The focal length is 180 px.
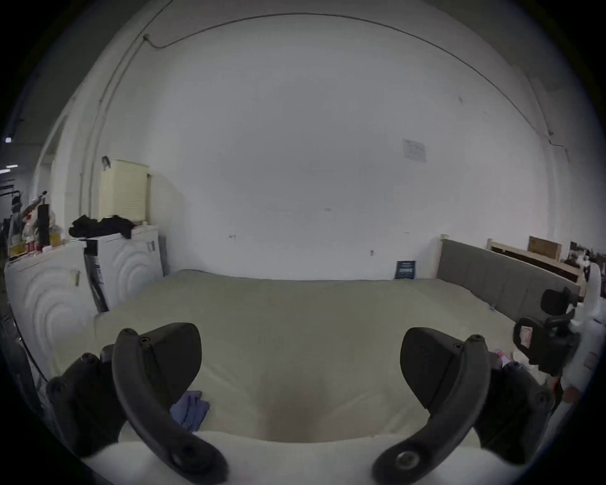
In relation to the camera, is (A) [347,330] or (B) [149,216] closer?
(A) [347,330]

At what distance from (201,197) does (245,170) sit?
0.381 m

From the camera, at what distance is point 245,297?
0.853m

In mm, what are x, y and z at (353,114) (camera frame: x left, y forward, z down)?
(-358, 1035, -925)

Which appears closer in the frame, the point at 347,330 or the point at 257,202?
the point at 347,330

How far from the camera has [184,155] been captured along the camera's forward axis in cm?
107.5

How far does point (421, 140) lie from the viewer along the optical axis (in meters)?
1.056

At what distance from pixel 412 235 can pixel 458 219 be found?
54.8cm

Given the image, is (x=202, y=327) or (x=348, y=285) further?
(x=348, y=285)

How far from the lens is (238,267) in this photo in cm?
121.4

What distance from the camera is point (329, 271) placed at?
4.005ft

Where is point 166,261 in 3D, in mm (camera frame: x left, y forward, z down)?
(1147, 1210, 151)

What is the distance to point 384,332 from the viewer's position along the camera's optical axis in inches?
23.44

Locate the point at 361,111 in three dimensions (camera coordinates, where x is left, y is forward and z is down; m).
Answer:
(-0.423, 1.029, -0.960)

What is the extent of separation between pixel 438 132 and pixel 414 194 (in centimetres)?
67.2

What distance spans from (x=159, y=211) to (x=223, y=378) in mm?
1389

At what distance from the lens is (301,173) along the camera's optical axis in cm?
111.5

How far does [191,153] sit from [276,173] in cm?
70.3

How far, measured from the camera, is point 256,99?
3.312 feet

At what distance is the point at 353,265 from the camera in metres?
1.216

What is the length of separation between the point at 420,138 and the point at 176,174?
192.5 centimetres
